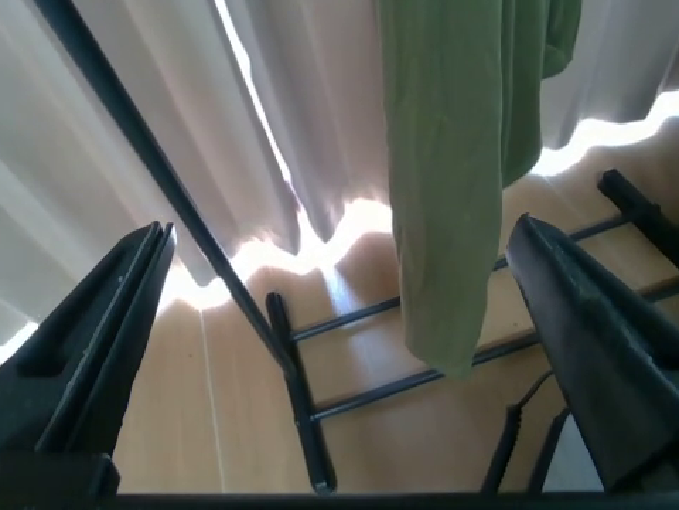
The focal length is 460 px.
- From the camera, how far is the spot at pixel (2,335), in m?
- 1.013 metres
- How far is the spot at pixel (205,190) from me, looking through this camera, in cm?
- 86.1 centimetres
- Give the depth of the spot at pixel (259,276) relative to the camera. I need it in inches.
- 39.9 inches
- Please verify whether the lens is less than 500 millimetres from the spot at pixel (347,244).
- no
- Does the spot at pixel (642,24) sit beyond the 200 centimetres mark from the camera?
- no
